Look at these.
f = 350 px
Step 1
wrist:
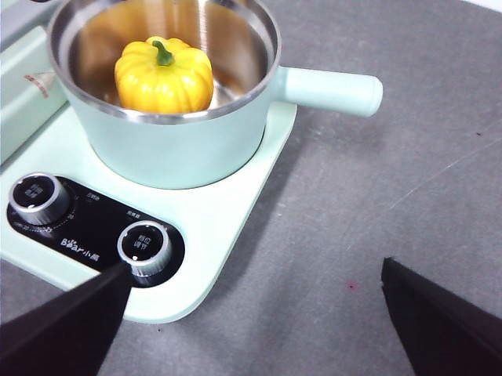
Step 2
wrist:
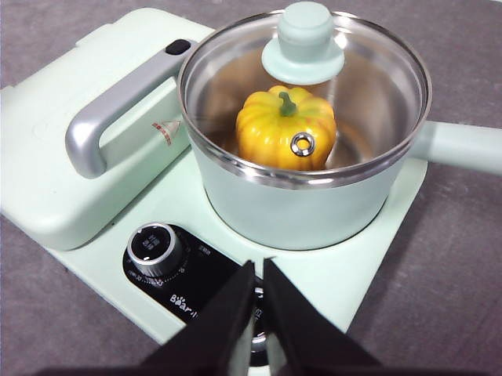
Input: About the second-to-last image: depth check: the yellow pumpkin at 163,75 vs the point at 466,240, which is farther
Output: the point at 466,240
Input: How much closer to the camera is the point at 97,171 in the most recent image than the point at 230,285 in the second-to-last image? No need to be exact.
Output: 0.05 m
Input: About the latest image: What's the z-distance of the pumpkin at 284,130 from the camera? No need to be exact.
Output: 0.25 m
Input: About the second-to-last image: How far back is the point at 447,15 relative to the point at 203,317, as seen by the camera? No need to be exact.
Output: 0.27 m
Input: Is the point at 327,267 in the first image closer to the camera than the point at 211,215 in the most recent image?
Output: nope
